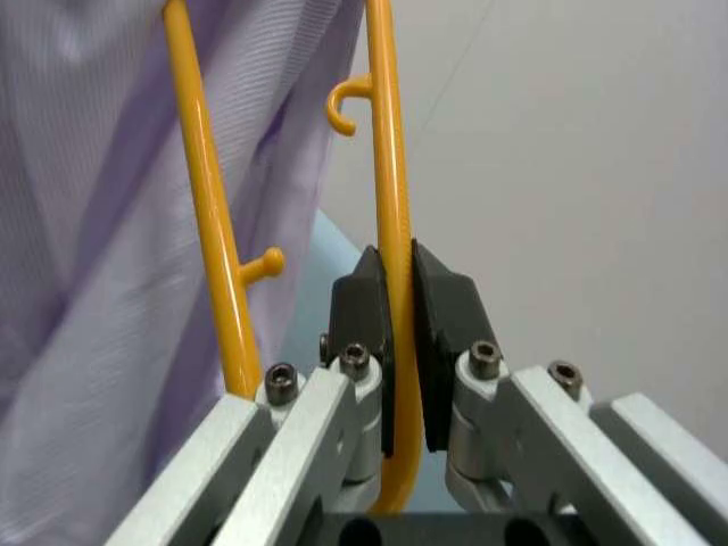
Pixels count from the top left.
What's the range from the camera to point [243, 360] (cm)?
Around 11.6 cm.
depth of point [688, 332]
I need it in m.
Around 0.541 m.
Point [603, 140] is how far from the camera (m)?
Around 0.593 m.
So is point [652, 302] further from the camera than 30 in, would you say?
No.
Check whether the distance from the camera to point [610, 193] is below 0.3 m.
No.
